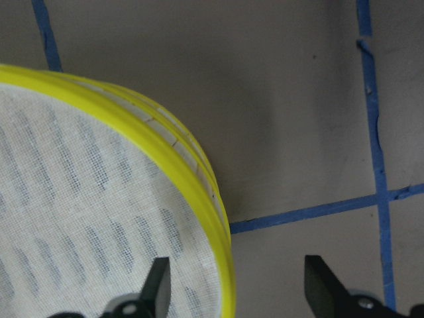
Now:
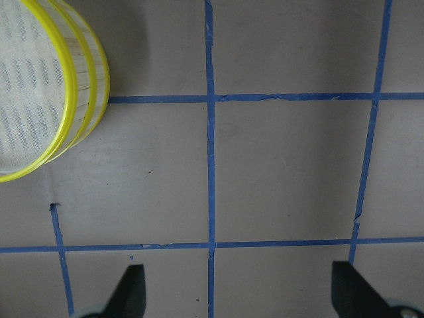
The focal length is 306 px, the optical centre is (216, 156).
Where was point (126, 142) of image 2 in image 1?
[255, 290]
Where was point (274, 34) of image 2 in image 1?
out of view
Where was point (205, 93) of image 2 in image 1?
[373, 192]
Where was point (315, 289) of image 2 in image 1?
out of view
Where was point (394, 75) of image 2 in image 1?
out of view
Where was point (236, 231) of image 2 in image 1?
out of view
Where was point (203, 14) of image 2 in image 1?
[359, 73]
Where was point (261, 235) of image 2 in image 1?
out of view
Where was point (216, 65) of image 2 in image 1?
[386, 146]
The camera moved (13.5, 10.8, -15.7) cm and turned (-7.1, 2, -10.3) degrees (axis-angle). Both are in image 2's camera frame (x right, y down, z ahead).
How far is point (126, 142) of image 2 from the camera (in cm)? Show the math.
Match in image 1: (255, 290)
Lens distortion: small
Corrected for the turn = (255, 290) rotated by (7.1, -2, 10.3) degrees = (223, 250)
Shift in y = 250 - 142 = 108 px
Pixels from centre = 250 - 156 = 94 px
Depth = (focal length * move down - pixels from centre * move ahead) / shift = (306 * 10.8 - 94 * (-15.7)) / 108 = (3304.8 - (-1475.8)) / 108 = 4780.6 / 108 = 44.3 cm
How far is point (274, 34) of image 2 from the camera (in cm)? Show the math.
Match in image 1: out of view, so can't triangulate
Estimated depth ~ 40.5 cm
